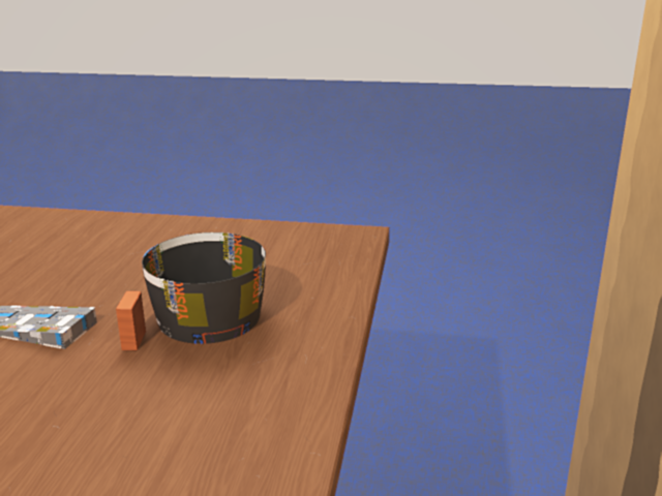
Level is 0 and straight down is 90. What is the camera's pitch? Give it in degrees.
24°.
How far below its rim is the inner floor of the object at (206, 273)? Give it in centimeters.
7.7 cm.
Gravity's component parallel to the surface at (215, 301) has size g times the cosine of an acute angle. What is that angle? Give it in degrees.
6°.
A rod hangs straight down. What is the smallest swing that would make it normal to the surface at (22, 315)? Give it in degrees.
8°.
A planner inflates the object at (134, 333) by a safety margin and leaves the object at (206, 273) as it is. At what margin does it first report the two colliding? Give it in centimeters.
0.8 cm.
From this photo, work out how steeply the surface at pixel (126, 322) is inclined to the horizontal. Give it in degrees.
90°.
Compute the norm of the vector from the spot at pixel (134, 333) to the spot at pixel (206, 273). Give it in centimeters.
14.7 cm.
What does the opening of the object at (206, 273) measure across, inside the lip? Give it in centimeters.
13.8 cm.
